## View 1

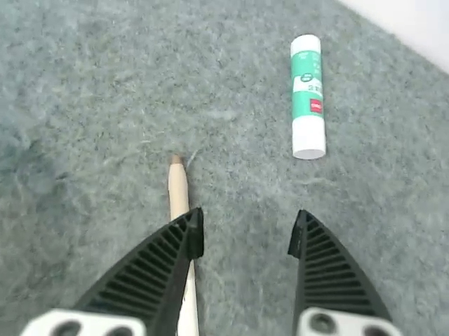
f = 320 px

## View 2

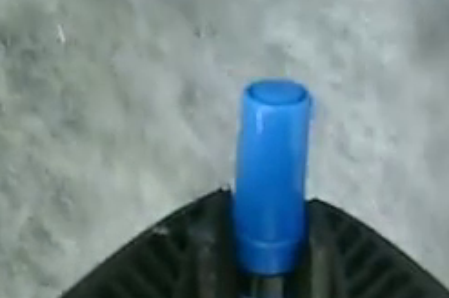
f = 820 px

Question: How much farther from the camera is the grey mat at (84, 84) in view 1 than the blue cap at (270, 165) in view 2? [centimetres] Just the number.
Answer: 7.7

